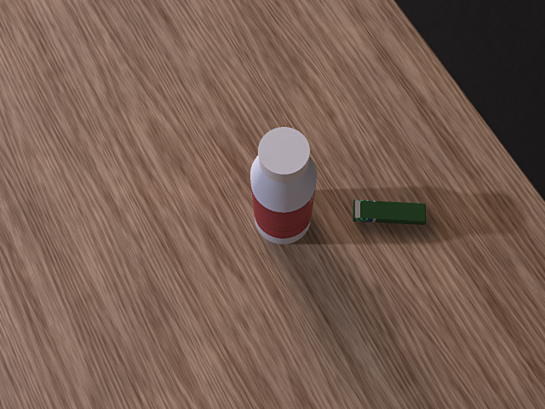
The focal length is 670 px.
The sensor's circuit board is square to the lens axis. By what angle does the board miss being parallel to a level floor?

20°

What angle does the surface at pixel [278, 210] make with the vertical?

1°

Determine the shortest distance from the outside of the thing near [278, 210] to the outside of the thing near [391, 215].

3.1 centimetres

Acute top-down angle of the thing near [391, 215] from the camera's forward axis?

85°

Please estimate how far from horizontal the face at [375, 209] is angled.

0°

